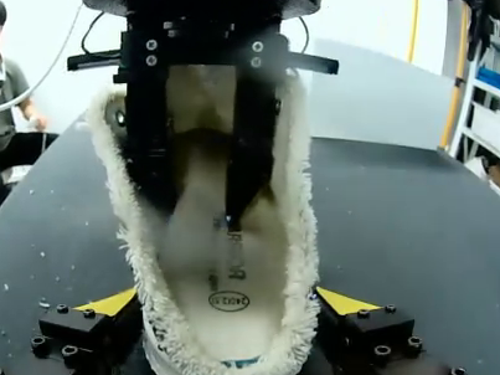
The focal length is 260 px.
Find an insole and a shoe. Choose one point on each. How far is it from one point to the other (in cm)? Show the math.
Insole: at (223, 276), depth ~ 12.2 cm
Shoe: at (230, 311), depth ~ 10.7 cm
Difference across the image ~ 1.2 cm
Depth difference = 12.2 - 10.7 = 1.5 cm
Straight-line distance = sqrt(difference across the image**2 + depth difference**2) = sqrt(1.2**2 + 1.5**2) = 1.9 cm
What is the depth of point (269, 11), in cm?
9.0
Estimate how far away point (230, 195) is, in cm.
14.9
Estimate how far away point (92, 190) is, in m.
0.214
